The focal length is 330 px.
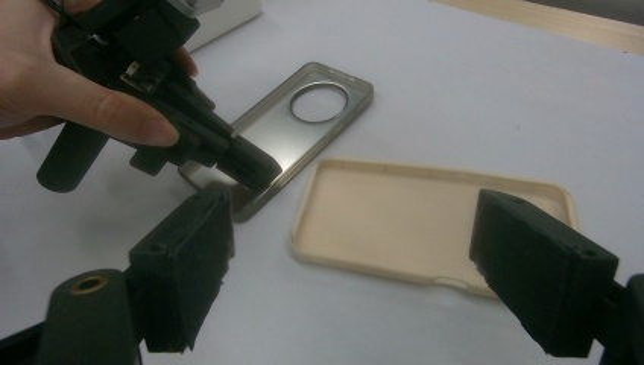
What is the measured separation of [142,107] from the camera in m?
0.16

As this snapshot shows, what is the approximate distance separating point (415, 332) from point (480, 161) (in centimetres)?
13.1

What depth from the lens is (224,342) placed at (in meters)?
0.18

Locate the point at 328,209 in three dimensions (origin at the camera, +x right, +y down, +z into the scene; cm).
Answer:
(0.5, 1.9, 22.9)

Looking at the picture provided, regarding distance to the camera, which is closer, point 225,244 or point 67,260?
point 225,244

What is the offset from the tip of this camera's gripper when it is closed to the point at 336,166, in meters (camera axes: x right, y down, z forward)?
(0.002, -0.018, 0.138)

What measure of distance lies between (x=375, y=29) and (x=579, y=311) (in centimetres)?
35.7

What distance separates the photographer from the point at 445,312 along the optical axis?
0.18 metres

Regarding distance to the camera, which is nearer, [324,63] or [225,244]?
[225,244]

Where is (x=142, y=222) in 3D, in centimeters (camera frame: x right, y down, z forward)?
(-13.2, 3.0, 24.1)

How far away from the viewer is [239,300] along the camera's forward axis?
0.20 meters

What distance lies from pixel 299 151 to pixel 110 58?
139 millimetres

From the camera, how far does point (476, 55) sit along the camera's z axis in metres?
0.32

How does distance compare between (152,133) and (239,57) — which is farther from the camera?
(239,57)

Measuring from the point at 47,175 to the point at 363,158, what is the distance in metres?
0.21

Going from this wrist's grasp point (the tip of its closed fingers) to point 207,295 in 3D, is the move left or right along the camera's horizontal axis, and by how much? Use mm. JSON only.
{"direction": "left", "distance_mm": 36}

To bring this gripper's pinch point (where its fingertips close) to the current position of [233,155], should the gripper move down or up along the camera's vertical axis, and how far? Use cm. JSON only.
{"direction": "up", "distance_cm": 2.4}

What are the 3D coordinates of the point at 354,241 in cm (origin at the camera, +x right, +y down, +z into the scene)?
(2.1, 3.8, 21.3)

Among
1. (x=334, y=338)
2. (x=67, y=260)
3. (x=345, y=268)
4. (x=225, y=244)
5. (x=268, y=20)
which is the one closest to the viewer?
(x=225, y=244)

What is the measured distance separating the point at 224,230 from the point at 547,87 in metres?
0.30

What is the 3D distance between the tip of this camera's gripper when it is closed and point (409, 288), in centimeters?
10.4

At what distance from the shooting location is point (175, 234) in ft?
0.23

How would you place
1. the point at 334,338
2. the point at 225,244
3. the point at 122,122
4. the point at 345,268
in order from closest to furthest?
1. the point at 225,244
2. the point at 122,122
3. the point at 334,338
4. the point at 345,268

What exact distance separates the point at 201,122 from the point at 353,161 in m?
0.11

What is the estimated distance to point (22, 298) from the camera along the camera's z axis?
0.21 m

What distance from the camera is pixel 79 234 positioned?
0.790ft

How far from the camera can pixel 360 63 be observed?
331mm
